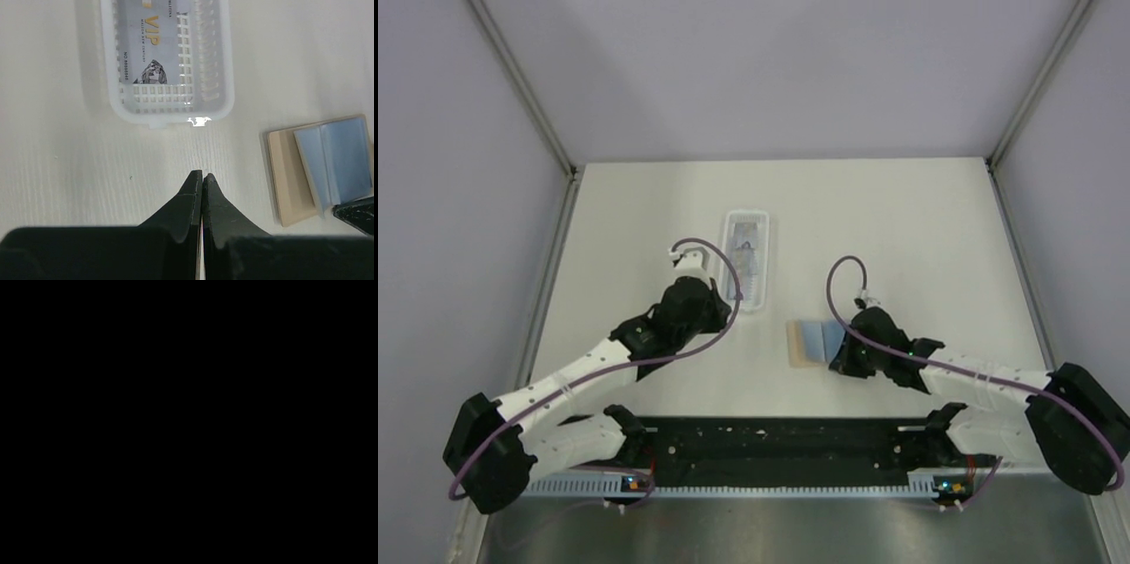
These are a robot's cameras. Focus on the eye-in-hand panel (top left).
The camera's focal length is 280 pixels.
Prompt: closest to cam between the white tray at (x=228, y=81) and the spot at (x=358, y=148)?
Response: The white tray at (x=228, y=81)

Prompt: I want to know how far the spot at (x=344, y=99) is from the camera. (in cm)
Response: 33.6 cm

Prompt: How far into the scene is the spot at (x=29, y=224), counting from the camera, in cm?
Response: 22.2 cm

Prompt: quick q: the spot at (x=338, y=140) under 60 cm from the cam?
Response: Yes

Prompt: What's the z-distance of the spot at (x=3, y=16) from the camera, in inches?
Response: 8.9 in

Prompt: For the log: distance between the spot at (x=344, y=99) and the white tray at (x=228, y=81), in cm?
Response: 18.8 cm

